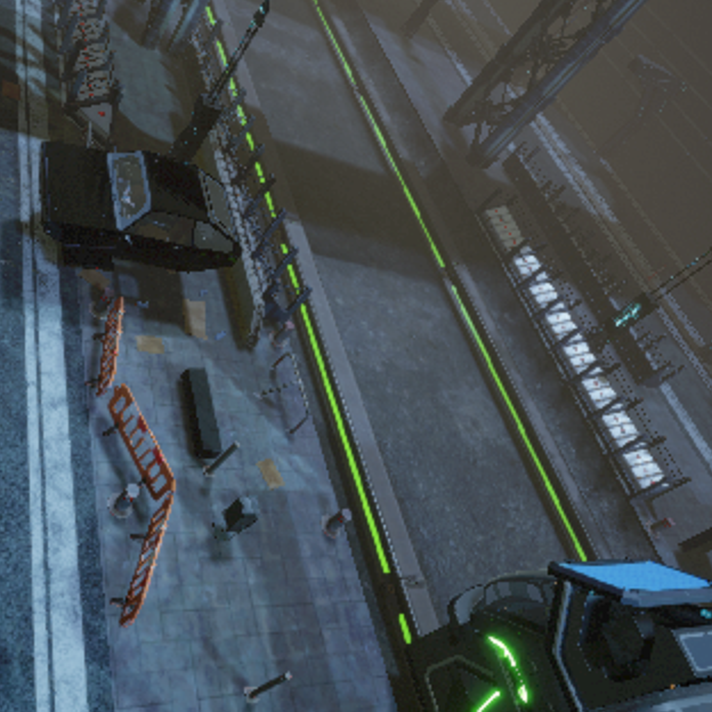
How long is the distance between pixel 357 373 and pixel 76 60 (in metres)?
10.6

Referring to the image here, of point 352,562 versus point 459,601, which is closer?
point 459,601

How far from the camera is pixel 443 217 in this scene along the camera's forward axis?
26835 millimetres

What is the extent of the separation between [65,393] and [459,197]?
60.5 feet

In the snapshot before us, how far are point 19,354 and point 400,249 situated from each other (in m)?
14.7

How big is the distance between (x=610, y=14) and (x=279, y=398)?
18.4m

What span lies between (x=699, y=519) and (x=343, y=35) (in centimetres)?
2240

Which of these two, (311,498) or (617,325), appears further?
(617,325)

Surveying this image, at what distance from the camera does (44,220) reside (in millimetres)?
12197

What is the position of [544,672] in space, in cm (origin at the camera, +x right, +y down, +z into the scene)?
(250, 437, 1122)

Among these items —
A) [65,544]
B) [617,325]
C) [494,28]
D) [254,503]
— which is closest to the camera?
[65,544]

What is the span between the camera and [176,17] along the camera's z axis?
22.5 m

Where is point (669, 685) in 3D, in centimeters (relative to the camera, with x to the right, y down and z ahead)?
(376, 405, 1026)

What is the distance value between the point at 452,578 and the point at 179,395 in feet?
24.9

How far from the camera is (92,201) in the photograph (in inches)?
497

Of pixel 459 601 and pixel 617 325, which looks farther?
pixel 617 325

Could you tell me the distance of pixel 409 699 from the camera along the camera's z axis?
14.6 meters

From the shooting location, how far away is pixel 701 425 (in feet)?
88.3

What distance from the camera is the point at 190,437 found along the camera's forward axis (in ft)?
44.1

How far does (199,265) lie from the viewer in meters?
14.1

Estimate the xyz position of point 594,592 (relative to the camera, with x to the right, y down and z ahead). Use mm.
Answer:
(3072, 3121, 10807)

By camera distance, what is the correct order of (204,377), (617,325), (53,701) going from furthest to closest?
1. (617,325)
2. (204,377)
3. (53,701)

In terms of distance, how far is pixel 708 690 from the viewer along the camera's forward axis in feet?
63.1
